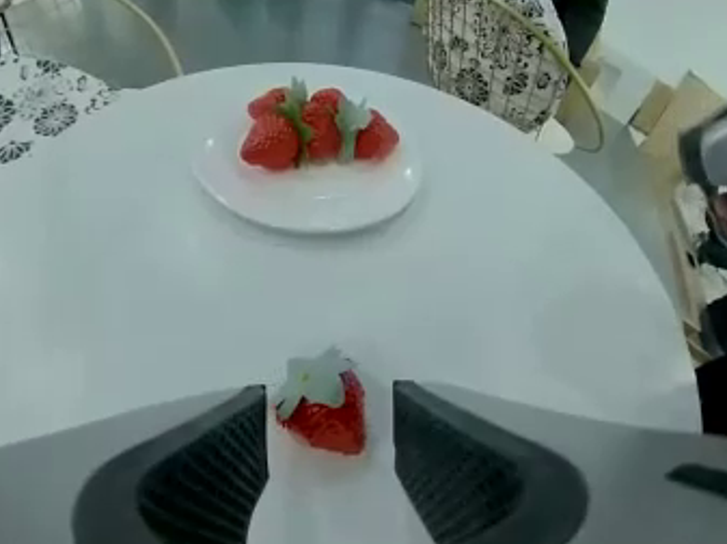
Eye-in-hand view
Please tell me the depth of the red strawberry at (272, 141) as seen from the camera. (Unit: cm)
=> 18.4 centimeters
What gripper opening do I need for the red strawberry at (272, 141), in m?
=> 0.032 meters
